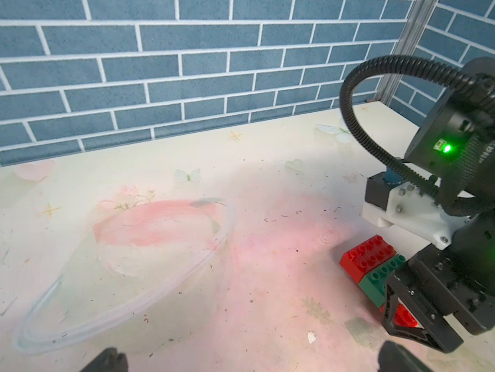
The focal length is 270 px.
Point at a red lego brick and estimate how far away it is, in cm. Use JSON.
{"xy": [373, 251], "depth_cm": 32.5}
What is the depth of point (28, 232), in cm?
33.3
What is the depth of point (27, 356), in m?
0.248
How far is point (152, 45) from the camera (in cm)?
41.7
